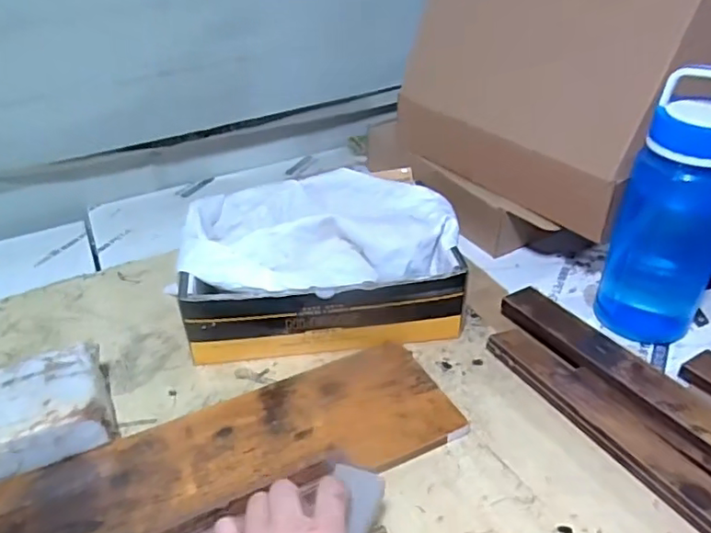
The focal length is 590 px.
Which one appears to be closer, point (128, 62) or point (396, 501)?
point (396, 501)

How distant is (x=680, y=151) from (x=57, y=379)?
64.2 cm

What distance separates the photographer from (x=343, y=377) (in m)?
0.62

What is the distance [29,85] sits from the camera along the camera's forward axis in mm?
868

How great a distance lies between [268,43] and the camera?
975 mm

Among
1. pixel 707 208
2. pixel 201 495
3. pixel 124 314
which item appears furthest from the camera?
pixel 124 314

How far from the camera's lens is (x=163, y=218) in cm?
95.6

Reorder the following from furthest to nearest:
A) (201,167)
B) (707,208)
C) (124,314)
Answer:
(201,167), (124,314), (707,208)

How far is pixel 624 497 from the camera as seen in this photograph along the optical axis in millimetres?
518

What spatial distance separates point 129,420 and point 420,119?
1.902ft

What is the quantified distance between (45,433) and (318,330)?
282 millimetres

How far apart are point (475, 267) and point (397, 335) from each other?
0.22 metres

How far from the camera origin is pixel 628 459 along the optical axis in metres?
0.53

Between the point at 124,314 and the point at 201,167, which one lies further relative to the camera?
the point at 201,167

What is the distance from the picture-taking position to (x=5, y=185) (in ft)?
2.92

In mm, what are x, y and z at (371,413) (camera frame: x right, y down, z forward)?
(15, 146, 583)

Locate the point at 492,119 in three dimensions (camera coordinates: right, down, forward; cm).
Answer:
(19.7, -21.4, 86.8)

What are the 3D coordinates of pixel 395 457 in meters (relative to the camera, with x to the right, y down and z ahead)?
(0.036, 0.174, 0.541)

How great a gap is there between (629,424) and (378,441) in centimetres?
23.1

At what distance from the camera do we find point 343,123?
3.604 ft

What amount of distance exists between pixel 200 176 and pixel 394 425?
0.64 m

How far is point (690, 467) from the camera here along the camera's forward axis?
0.53m
